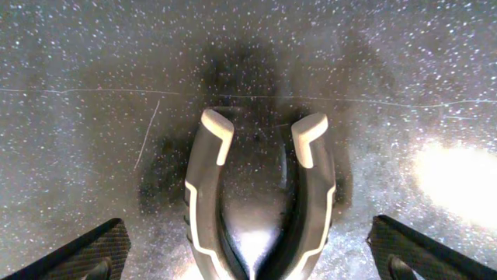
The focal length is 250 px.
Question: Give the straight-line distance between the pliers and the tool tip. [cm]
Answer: 2.3

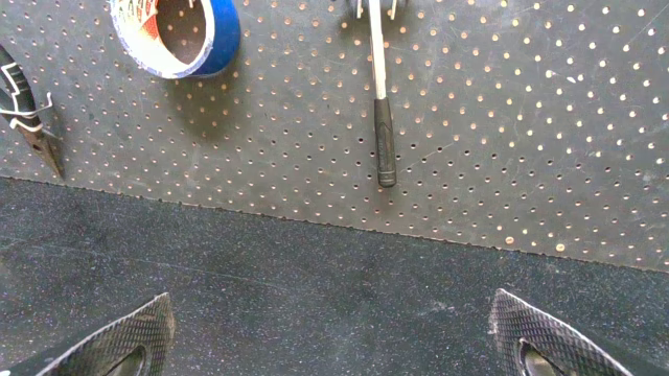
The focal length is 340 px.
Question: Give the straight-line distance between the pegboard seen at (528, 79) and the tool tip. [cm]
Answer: 28.2

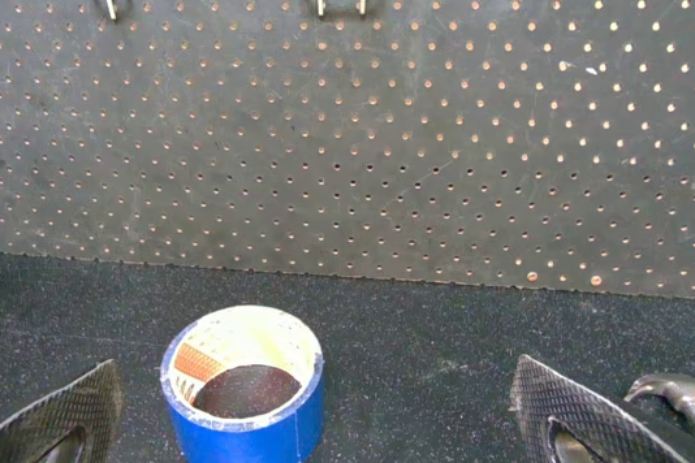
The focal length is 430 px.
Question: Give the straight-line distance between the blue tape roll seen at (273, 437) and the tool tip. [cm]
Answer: 13.9

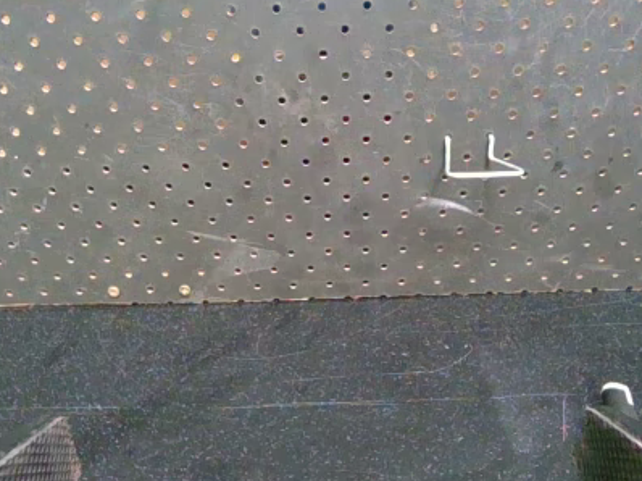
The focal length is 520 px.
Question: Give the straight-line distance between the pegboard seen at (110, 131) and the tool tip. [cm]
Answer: 28.3

